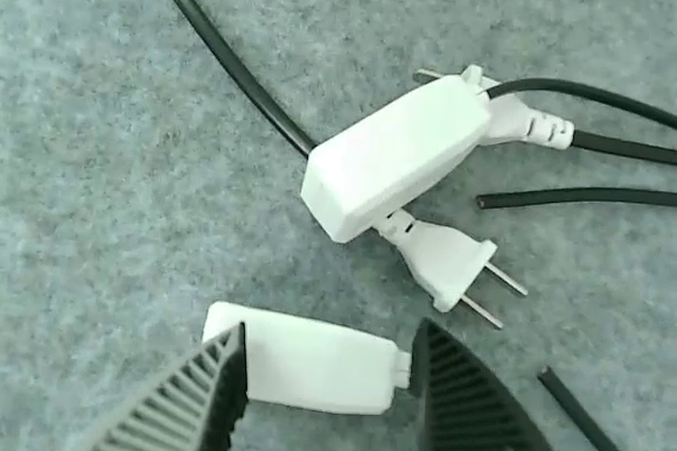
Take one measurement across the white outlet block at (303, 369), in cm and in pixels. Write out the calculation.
True span ≈ 2.1 cm
Edges: (296, 406), (313, 320)
Span in pixels = √((313 − 296)² + (406 − 320)²) = 88 px
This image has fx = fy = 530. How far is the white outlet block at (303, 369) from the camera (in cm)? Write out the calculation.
Depth = focal length × true span / span in pixels = 530 × 2.1 / 88 = 12.6 cm
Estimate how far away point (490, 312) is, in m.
0.169
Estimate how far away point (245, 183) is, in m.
0.163
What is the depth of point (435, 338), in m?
0.115
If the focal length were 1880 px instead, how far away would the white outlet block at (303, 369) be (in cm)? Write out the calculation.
Depth = focal length × true span / span in pixels = 1880 × 2.1 / 88 = 44.9 cm
